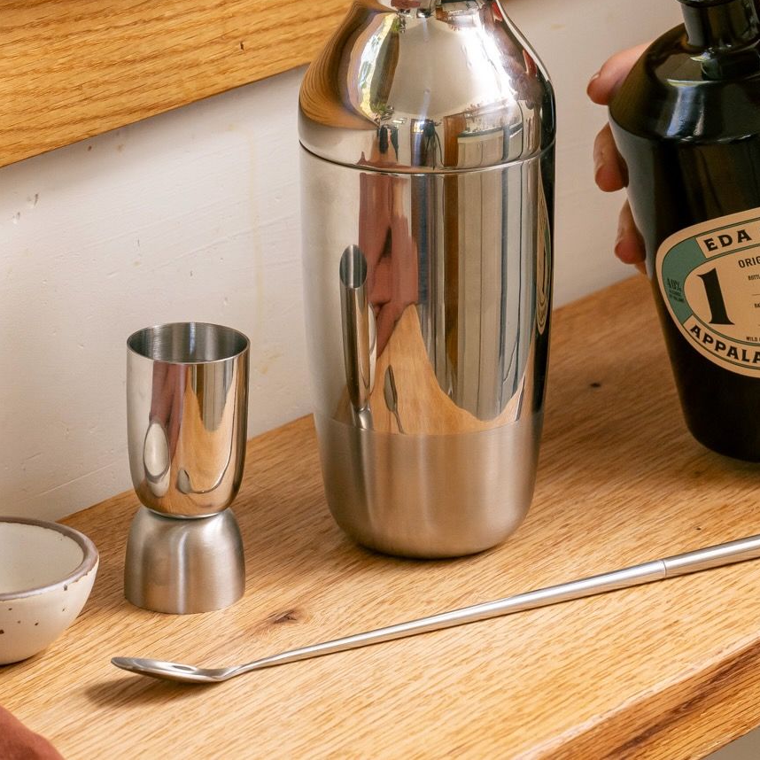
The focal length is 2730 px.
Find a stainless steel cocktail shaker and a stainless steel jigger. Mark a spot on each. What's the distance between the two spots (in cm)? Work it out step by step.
Stainless steel cocktail shaker: at (428, 224), depth: about 90.7 cm
Stainless steel jigger: at (186, 464), depth: about 91.6 cm
Difference in the image plane: about 11.4 cm
Depth difference = 91.6 - 90.7 = 0.9 cm
Distance = sqrt(difference in the image plane^2 + depth difference^2) = sqrt(11.4^2 + 0.9^2) = 11.4 cm
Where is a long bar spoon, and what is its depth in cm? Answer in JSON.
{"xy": [559, 593], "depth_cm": 93.5}
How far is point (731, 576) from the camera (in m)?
0.950
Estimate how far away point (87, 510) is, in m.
1.027
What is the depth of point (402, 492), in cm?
94.6
